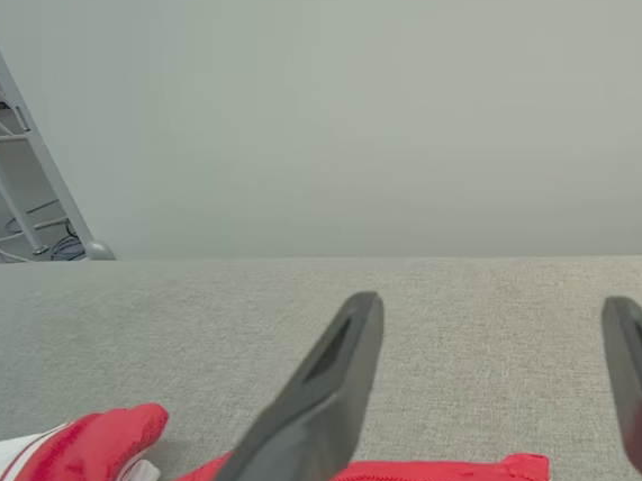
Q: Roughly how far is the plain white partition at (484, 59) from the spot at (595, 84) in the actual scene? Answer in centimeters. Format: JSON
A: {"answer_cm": 12.1}
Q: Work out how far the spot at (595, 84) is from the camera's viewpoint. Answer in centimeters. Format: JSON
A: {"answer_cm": 53.0}
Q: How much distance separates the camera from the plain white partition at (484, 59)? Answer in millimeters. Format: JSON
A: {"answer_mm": 567}
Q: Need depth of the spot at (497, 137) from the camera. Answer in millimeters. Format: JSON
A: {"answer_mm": 604}
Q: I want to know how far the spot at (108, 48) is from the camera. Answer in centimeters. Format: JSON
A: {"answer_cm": 75.5}
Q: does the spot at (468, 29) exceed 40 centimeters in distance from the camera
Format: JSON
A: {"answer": true}
